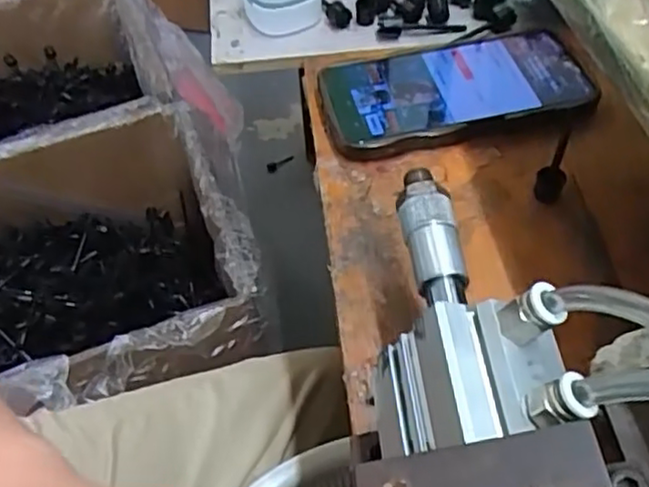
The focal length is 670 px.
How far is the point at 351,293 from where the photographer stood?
348 mm

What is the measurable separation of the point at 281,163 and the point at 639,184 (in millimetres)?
1044

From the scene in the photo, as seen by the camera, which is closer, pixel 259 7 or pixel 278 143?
pixel 259 7

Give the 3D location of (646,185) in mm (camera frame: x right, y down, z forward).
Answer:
(178, -32, 370)

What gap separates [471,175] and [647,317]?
0.202 m

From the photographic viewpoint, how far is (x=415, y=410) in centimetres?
24.5

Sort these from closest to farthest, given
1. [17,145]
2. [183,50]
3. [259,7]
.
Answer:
[259,7], [17,145], [183,50]

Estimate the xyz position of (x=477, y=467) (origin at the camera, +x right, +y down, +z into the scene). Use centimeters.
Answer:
(4.4, 6.5, 19.5)

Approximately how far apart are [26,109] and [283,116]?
1.822 feet

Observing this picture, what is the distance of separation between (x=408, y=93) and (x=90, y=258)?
23.59 inches

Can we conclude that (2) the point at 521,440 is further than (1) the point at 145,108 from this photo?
No

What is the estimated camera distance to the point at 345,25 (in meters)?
0.477

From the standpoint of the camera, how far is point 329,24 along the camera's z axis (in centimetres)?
48.0

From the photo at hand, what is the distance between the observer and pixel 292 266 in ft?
4.284

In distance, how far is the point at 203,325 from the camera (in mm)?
638

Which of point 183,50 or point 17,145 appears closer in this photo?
point 17,145

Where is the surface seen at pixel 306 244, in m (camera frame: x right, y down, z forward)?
(-0.036, 0.002, 1.322)

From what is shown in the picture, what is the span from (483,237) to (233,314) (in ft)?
1.105

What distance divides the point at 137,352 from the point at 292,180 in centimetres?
80.0

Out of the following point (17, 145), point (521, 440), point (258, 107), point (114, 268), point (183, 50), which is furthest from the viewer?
point (258, 107)

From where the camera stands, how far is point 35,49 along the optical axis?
1.011 meters

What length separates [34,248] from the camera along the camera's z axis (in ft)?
2.861

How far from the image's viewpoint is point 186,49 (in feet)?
3.487
